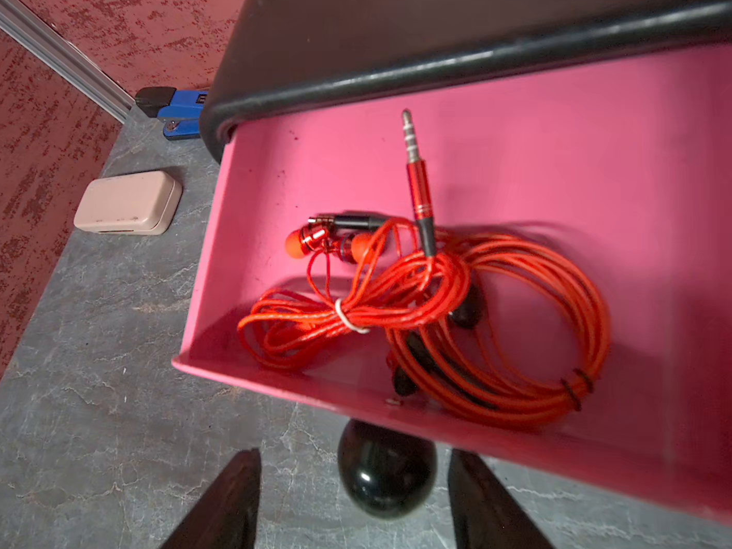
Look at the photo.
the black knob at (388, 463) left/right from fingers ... right: 0.5 in
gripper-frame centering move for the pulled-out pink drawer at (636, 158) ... right: 3.5 in; up: 2.7 in
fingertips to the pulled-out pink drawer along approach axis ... 2.0 in
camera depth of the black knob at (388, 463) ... 4.3 in
